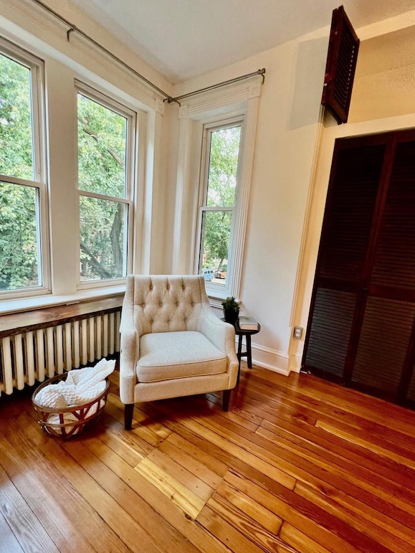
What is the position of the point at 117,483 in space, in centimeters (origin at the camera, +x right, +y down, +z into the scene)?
(-44, 100, 112)

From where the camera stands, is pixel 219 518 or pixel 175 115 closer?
pixel 219 518

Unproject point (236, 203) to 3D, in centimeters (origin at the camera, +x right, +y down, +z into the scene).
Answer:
(29, -74, 246)

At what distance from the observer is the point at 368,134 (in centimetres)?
187

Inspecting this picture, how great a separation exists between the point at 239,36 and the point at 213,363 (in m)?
2.51

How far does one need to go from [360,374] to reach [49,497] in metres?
2.21

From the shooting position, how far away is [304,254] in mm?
2137

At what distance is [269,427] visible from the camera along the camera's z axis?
1.55 metres

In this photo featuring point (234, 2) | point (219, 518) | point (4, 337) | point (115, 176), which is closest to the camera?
point (219, 518)

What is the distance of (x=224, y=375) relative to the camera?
5.18 ft

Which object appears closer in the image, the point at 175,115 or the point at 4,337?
the point at 4,337

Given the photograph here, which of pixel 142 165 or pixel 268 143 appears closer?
pixel 268 143

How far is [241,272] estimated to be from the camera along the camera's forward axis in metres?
2.34

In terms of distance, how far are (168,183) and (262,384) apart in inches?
90.2

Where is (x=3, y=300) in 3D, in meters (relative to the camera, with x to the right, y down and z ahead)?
(-1.48, 0.18, 1.71)

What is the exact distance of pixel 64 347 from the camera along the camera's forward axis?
177 cm

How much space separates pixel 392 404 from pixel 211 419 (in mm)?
1469

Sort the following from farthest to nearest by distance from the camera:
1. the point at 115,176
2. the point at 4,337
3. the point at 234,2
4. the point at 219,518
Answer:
the point at 115,176, the point at 234,2, the point at 4,337, the point at 219,518

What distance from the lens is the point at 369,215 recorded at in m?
1.90

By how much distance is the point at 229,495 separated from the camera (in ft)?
3.60

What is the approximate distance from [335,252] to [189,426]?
5.75 ft

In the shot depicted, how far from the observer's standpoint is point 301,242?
204 centimetres

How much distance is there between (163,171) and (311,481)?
9.36 feet
